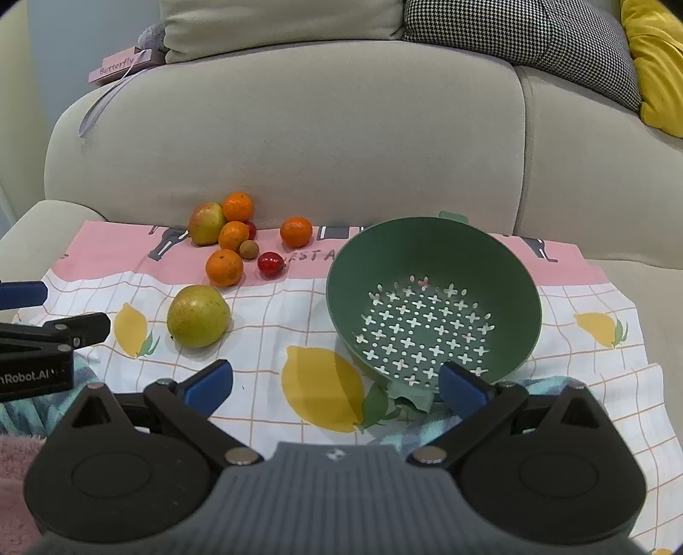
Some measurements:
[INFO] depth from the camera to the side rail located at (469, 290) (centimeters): No side rail visible.
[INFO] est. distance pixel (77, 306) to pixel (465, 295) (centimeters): 51.8
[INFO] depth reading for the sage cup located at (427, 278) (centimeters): Not found.
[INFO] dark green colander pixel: (433, 260)
